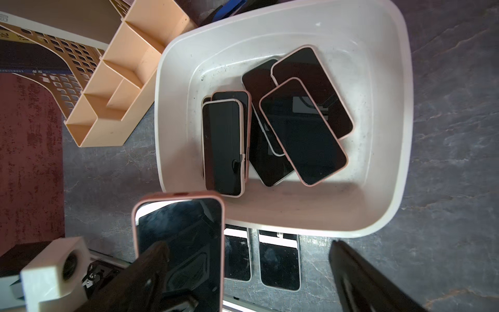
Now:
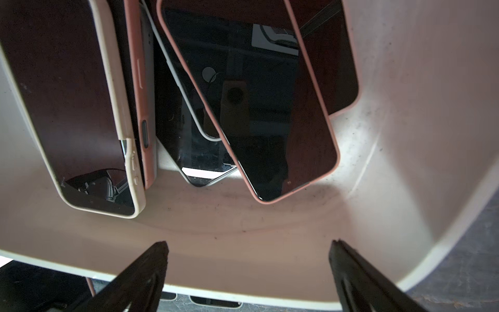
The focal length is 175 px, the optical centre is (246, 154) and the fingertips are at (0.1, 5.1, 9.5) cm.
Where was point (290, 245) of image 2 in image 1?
[327, 213]
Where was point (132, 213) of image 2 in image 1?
[239, 193]
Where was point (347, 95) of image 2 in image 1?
[347, 128]
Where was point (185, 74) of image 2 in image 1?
[267, 126]
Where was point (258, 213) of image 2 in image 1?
[306, 201]
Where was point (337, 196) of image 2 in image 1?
[357, 188]
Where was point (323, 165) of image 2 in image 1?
[340, 164]
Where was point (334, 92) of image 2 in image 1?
[340, 128]
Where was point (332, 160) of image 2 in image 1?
[344, 160]
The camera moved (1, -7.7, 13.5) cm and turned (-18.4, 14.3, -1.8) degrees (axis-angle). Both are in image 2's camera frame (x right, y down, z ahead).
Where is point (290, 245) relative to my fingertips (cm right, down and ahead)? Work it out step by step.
In image 1: (327, 213)
Lens distortion: small
With the camera's turn undone = (327, 213) rotated by (18.4, -14.3, 1.8) degrees = (275, 154)
Parallax in y = 154 - 245 = -91 px
Pixels from centre = 154 - 154 = 0 px
Depth = (focal length * move down - pixels from centre * move ahead) / parallax = (175 * (-7.7) - 0 * 13.5) / (-91) = (-1347.5 - 0) / (-91) = -1347.5 / (-91) = 14.8 cm
Right of the camera ≈ 3.7 cm
Down from the camera ≈ 7.2 cm
From the fingertips = (right, down, depth) - fingertips = (3.7, 7.2, 14.8) - (0.1, 5.1, 9.5) = (3.6, 2.1, 5.3) cm
Between the fingers? no
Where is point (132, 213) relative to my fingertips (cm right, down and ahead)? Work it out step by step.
In image 1: (239, 193)
Lens distortion: small
With the camera's turn undone = (239, 193) rotated by (18.4, -14.3, 1.8) degrees = (194, 135)
Parallax in y = 135 - 213 = -78 px
Pixels from centre = 135 - 154 = -19 px
Depth = (focal length * move down - pixels from centre * move ahead) / parallax = (175 * (-7.7) - (-19) * 13.5) / (-78) = (-1347.5 - (-256.5)) / (-78) = -1091 / (-78) = 14.0 cm
Right of the camera ≈ -9.1 cm
Down from the camera ≈ 4.4 cm
From the fingertips = (right, down, depth) - fingertips = (-9.1, 4.4, 14.0) - (0.1, 5.1, 9.5) = (-9.2, -0.7, 4.5) cm
Between the fingers? no
